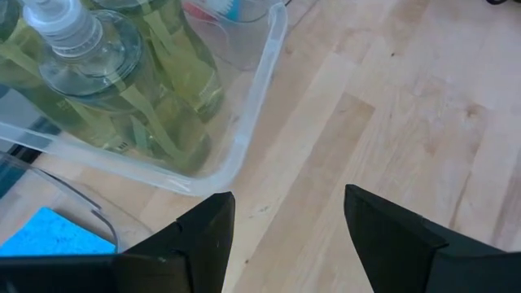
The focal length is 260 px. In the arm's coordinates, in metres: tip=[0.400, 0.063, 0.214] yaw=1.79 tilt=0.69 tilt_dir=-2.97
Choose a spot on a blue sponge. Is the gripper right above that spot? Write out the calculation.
Blue sponge: at (50, 236)
Going straight down, the gripper lands at: (264, 226)
Gap right in the picture ~ -0.238 m
Gap up in the picture ~ -0.012 m
Picture right, in the arm's axes = (cos(yaw), sin(yaw)) = (cos(1.79), sin(1.79)) = (-0.217, 0.976)
Picture up, in the arm's axes = (-sin(yaw), cos(yaw)) = (-0.976, -0.217)
Move = gap right * picture right + gap up * picture up = -0.238 * (-0.217, 0.976) + (-0.012) * (-0.976, -0.217) = (0.063, -0.230) m
Target = tip + move = (0.400, 0.063) + (0.063, -0.230) = (0.463, -0.167) m
Distance to move = sqrt(0.063**2 + (-0.230)**2) = 0.238 m
Lined up (within 0.02 m)? 0.238 >= 0.02, so no
